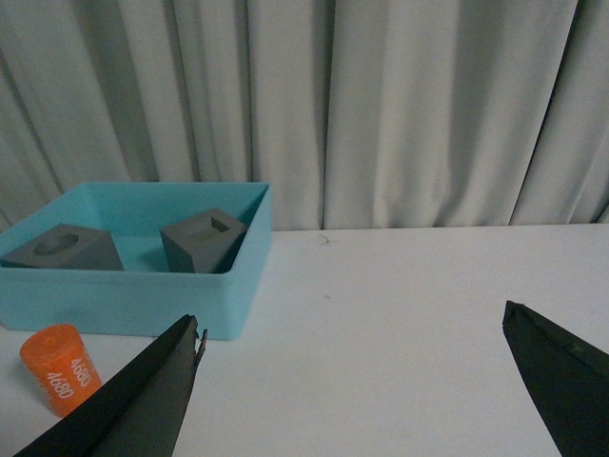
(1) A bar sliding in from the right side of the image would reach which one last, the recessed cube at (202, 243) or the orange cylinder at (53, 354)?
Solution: the orange cylinder
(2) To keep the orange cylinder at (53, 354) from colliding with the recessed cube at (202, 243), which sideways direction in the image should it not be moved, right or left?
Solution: right
